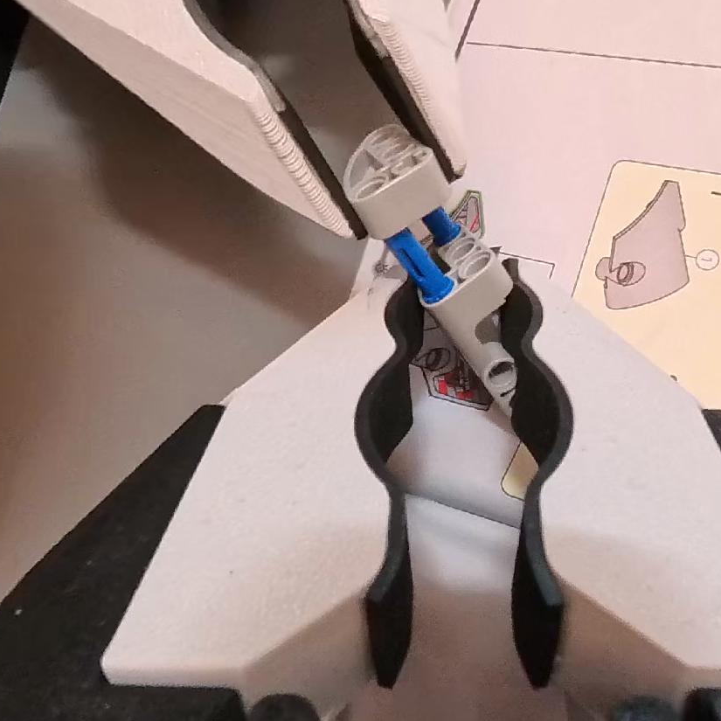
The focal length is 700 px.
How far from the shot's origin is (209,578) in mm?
75

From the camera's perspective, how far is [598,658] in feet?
0.22

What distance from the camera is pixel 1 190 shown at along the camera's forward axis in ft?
0.79

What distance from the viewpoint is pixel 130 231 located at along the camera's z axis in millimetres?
212

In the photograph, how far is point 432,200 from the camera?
109 millimetres

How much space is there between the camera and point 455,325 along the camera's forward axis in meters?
0.12

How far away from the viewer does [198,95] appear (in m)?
0.11
